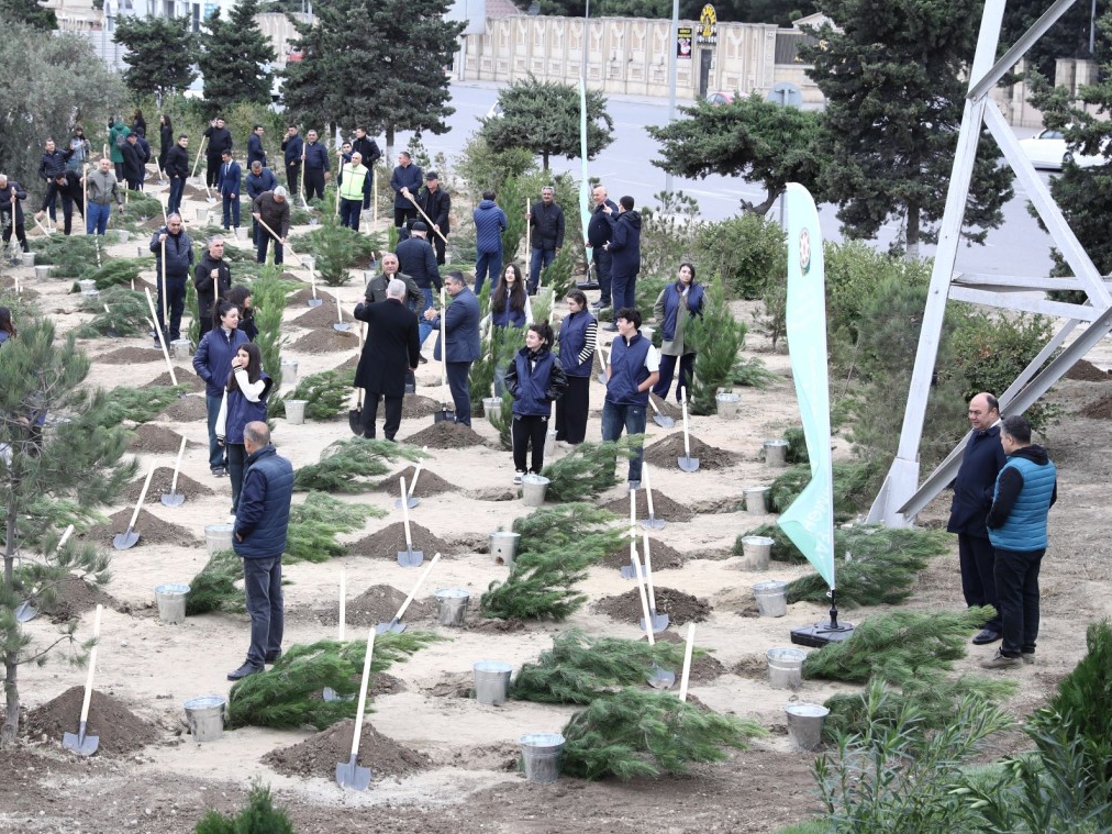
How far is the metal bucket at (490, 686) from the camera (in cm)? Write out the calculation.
Edge pixels: (492, 660), (492, 705)
Actual size ≈ 23.6 cm
Apparent size = 705 − 660 = 45 px
Focal length ≈ 1700 px
Distance = focal length × actual size / apparent size = 1700 × 23.6 / 45 = 891.6 cm
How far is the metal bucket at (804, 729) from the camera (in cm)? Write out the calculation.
Edge pixels: (807, 703), (807, 750)
Actual size ≈ 23.5 cm
Apparent size = 750 − 703 = 47 px
Distance = focal length × actual size / apparent size = 1700 × 23.5 / 47 = 850.0 cm
